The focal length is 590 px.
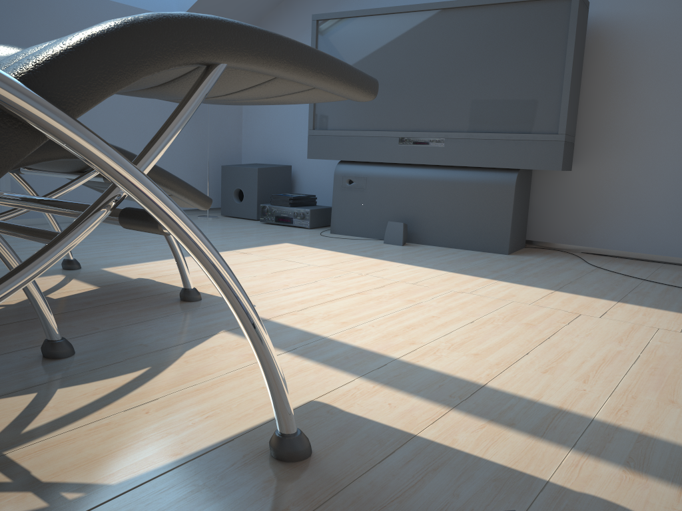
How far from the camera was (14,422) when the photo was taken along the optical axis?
111 centimetres

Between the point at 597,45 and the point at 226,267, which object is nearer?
the point at 226,267

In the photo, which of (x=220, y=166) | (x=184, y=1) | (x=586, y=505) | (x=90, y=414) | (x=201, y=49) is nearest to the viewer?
(x=201, y=49)

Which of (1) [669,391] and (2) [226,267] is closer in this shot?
(2) [226,267]

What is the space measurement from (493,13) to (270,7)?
2.13 m

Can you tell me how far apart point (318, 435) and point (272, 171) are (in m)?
3.69

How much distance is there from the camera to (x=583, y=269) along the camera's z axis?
9.95 ft

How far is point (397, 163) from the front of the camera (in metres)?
3.80

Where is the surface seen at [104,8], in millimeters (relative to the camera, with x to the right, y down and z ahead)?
(-1603, -1671, 3999)

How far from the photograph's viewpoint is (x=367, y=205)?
3.85 m

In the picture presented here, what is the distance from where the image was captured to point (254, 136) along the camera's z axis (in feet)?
16.7

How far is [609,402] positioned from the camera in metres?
1.33

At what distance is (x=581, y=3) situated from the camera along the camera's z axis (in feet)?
10.3

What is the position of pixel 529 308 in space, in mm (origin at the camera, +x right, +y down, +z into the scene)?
(693, 194, 2167)

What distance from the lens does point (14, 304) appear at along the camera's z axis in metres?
1.92

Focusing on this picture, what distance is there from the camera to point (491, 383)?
1.41 m

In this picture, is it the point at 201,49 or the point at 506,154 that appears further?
the point at 506,154

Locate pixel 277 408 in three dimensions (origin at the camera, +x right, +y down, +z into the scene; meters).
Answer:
(-0.11, 0.26, 0.99)

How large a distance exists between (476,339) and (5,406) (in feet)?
4.01

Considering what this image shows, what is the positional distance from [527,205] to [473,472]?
2895 millimetres

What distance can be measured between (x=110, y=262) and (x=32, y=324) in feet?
3.26

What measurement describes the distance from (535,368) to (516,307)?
676 millimetres

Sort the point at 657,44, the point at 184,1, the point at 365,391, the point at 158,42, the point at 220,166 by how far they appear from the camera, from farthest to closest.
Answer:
the point at 220,166 > the point at 184,1 > the point at 657,44 > the point at 365,391 > the point at 158,42
